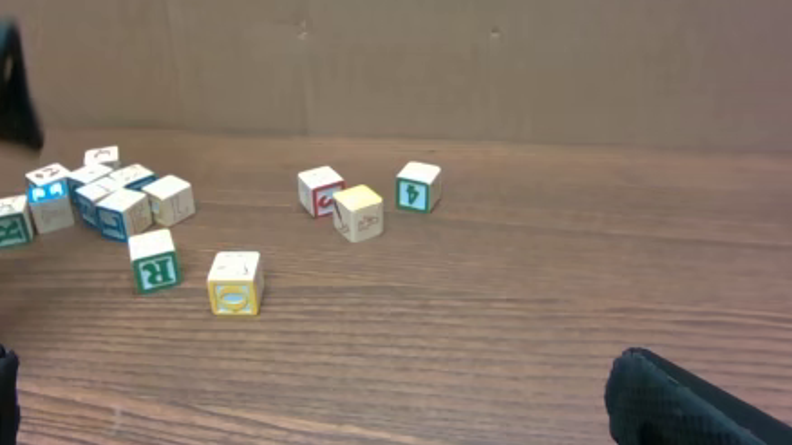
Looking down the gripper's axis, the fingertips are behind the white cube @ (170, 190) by 0.358 metres.
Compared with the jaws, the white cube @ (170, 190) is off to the left.
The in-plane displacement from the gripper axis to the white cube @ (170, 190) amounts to 0.132 metres to the left and 0.153 metres down.
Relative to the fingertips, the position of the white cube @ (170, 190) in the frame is higher.
